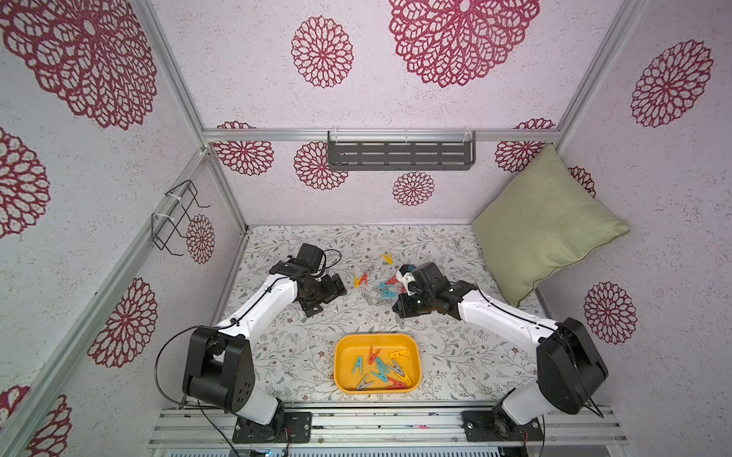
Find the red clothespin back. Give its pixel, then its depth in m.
(374, 355), 0.873 m
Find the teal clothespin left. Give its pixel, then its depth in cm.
(359, 362), 85.3 cm
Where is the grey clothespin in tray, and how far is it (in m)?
(361, 385), 0.815 m
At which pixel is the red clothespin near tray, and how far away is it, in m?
(396, 385), 0.818 m
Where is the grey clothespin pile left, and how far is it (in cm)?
(371, 298), 100.2 cm
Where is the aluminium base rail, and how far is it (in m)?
(403, 428), 0.767 m
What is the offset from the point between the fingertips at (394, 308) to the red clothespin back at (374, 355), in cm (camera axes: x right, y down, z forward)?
-6.0, 14.5, 0.6
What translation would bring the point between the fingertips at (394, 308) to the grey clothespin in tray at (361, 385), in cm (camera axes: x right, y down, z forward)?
-9.7, 21.2, -5.3
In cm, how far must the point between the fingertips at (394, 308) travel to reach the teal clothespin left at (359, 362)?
19.3
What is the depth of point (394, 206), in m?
1.226
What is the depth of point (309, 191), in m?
1.146
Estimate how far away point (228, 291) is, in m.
1.058
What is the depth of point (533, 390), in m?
0.545
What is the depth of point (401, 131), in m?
0.942
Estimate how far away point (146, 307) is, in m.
0.736
